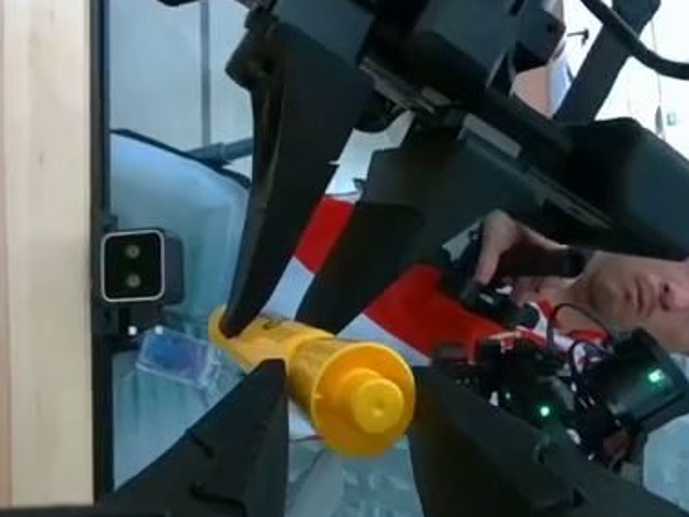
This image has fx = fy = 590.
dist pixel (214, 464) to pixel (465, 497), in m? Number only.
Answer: 0.035
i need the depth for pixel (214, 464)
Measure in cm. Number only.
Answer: 6.6
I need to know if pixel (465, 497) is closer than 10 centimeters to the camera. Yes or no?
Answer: yes
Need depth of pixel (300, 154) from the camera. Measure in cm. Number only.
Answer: 13.8
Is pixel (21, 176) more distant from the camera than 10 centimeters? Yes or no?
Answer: yes
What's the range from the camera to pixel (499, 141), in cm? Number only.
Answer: 16.5
